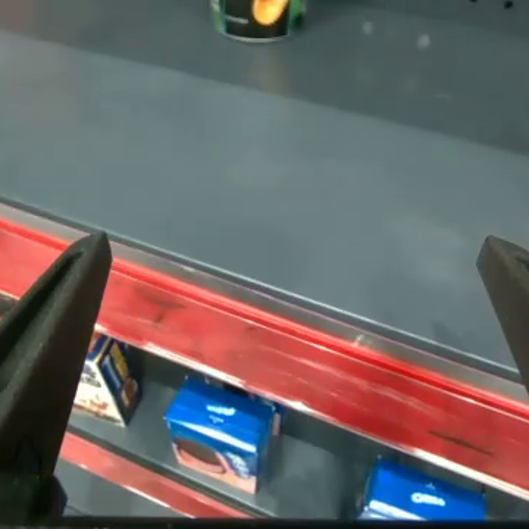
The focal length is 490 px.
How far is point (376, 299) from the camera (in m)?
0.185
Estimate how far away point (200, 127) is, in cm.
24.7
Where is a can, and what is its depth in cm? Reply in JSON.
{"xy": [268, 27], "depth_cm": 30.5}
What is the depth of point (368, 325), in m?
0.178
